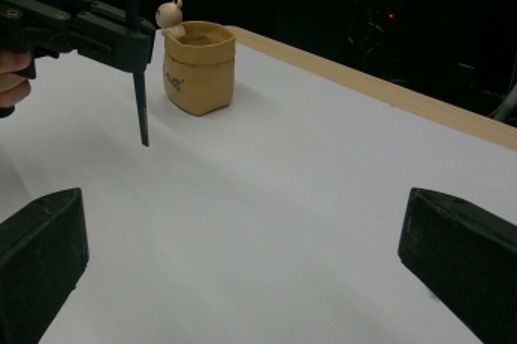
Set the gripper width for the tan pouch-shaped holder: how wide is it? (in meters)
0.075
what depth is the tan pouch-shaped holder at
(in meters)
0.317
